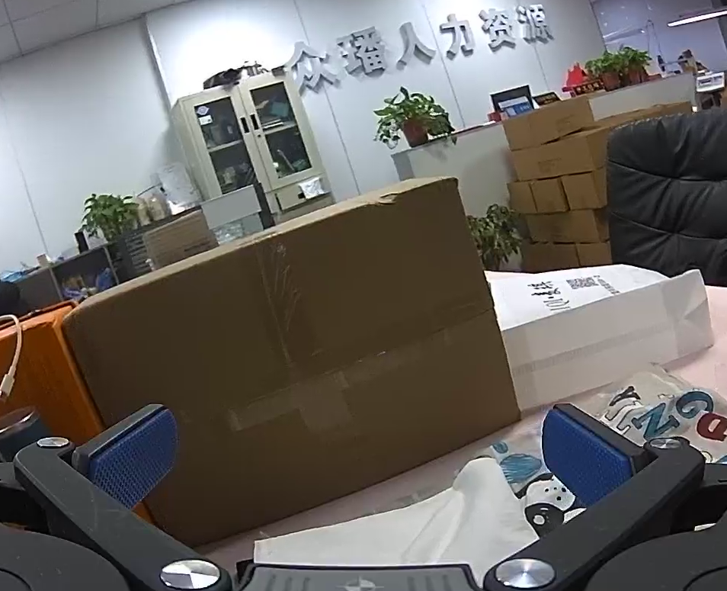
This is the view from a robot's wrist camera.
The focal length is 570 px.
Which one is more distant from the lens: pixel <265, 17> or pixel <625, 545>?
pixel <265, 17>
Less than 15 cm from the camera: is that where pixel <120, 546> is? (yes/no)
Yes
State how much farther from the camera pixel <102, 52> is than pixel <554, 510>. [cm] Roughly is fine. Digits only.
303
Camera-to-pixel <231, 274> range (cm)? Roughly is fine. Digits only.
52
